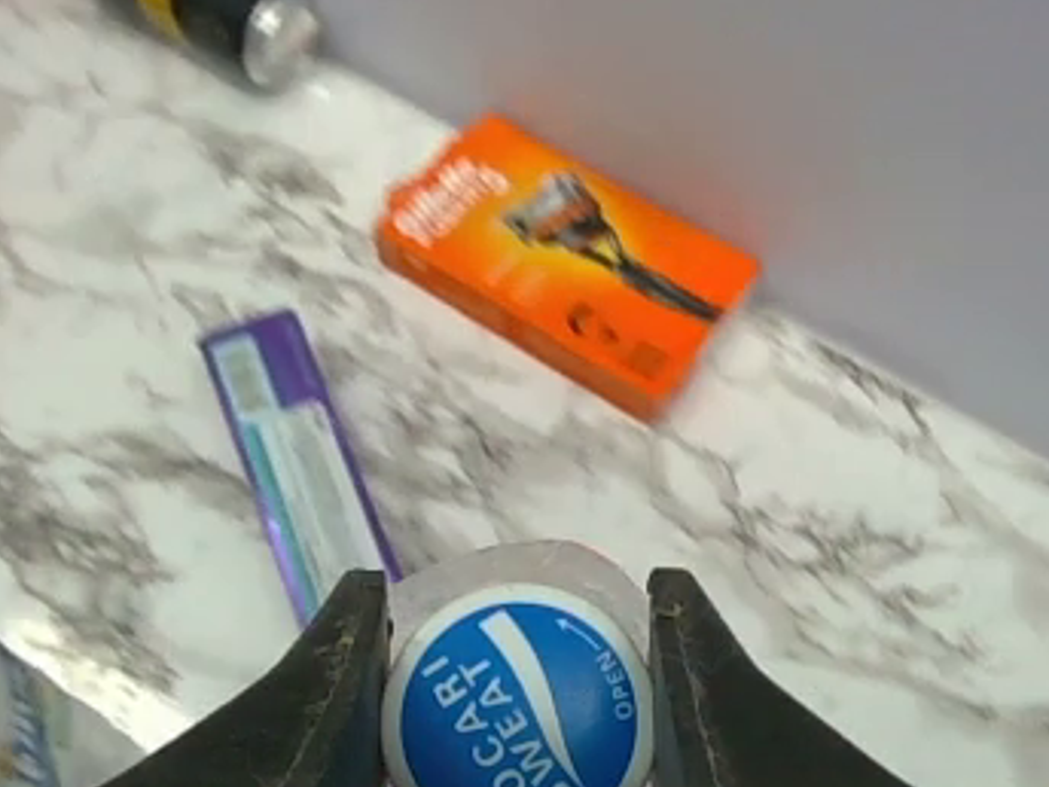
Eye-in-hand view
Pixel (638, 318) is 2 cm above the work surface.
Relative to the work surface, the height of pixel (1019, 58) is 21 cm.
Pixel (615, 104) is 8 cm above the work surface.
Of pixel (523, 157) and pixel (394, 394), pixel (394, 394) is lower.
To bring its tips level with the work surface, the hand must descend 38 cm.
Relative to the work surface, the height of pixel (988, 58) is 20 cm.
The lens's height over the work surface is 52 cm.
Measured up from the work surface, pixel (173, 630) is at 0 cm.
